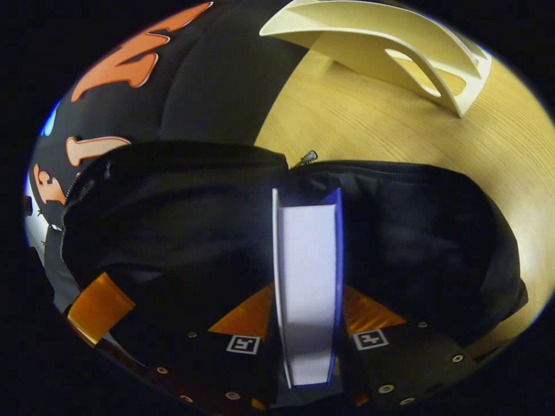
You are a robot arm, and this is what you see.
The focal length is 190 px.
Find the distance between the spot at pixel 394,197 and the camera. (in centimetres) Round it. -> ~17 centimetres.
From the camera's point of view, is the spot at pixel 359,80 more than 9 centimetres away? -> Yes.
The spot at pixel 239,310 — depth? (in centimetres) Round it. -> ~10 centimetres.
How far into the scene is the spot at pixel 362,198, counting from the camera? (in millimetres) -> ~193 millimetres.
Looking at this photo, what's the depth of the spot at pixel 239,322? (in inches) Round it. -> ~3 inches.
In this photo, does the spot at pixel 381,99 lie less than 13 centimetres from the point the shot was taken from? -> No.
